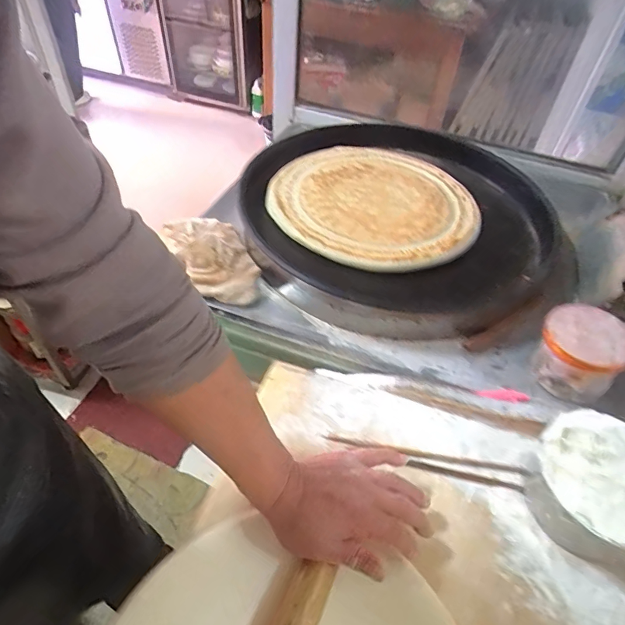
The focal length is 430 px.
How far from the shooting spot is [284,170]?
0.83m

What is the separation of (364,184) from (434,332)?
0.35m

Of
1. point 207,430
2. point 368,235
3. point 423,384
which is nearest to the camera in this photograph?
point 207,430

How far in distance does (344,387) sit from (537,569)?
274 millimetres

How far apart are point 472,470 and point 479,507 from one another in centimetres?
4.0

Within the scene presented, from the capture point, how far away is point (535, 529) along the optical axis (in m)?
0.45

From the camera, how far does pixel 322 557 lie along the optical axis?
379 millimetres

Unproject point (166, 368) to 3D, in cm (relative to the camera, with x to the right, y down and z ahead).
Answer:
(-11.2, 4.3, 33.2)

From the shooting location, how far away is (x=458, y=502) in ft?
1.53

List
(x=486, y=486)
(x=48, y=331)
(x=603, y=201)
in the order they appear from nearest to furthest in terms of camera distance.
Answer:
1. (x=48, y=331)
2. (x=486, y=486)
3. (x=603, y=201)

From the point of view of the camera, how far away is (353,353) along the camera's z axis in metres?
0.60

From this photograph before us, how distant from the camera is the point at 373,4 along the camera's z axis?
2.21m

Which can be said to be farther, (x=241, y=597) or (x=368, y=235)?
(x=368, y=235)

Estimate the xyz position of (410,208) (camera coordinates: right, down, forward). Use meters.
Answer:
(0.180, -0.191, 0.790)

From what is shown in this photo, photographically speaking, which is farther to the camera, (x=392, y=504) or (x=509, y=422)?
(x=509, y=422)

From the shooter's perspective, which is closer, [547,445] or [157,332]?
[157,332]

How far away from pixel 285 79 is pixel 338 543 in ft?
3.39

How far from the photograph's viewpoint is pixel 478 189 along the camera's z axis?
893 mm

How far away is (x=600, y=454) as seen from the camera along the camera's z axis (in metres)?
0.44

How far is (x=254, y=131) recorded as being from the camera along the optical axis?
274.0cm

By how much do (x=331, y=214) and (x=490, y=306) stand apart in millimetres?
309

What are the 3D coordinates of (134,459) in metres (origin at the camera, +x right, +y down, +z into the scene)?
(-0.523, 0.432, 1.265)

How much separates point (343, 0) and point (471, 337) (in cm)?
251.8
